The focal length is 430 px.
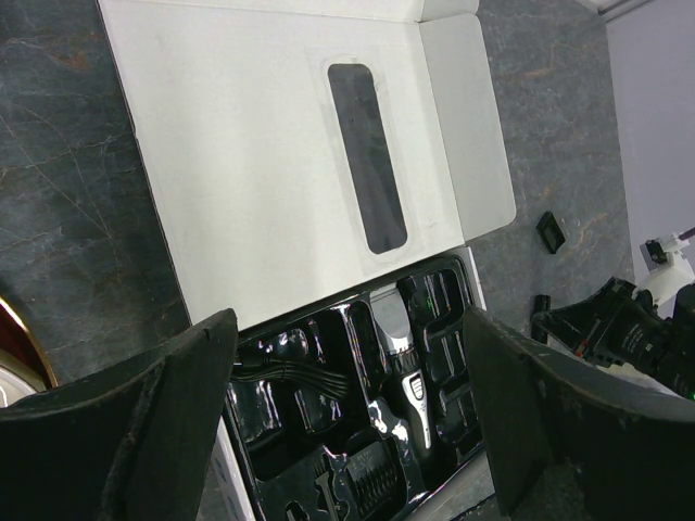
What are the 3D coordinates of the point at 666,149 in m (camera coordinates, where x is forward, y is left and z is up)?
(0.748, -0.555, 0.202)

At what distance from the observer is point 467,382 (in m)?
0.420

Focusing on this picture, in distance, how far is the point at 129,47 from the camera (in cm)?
24.0

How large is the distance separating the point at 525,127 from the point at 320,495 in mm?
529

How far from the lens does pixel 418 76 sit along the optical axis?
0.379m

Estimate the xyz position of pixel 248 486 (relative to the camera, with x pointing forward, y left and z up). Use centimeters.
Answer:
(27.4, 6.8, -14.5)

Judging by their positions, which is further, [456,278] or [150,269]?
[456,278]

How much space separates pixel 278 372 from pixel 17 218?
19.5cm

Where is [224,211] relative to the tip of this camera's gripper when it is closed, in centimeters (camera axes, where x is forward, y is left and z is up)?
(12.0, 8.0, 5.1)

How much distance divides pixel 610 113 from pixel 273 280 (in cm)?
75.8

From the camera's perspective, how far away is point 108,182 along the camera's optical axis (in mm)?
290

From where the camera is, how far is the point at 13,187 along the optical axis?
0.260 m

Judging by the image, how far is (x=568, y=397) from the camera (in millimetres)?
76

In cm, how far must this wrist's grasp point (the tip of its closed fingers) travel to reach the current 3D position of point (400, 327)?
23.2

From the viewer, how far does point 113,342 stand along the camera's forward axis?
0.936ft

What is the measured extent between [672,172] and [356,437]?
75.3cm

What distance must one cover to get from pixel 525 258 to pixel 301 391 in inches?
14.97

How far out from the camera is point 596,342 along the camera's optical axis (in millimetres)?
473

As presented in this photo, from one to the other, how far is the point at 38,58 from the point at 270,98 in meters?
0.149

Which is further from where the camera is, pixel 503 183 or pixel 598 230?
pixel 598 230

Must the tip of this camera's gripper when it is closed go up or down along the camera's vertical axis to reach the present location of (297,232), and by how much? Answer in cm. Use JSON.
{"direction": "up", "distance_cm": 4.0}

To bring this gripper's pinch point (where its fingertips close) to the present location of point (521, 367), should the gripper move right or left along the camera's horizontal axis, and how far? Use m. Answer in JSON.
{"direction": "right", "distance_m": 0.040}

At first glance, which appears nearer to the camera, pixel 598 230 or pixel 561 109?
pixel 561 109

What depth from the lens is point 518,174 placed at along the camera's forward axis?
576mm

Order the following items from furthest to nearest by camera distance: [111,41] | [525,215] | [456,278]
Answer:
1. [525,215]
2. [456,278]
3. [111,41]

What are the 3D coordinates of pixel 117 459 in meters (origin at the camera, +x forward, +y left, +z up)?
(0.073, 0.041, -0.034)

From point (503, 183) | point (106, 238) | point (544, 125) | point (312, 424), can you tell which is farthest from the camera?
point (544, 125)
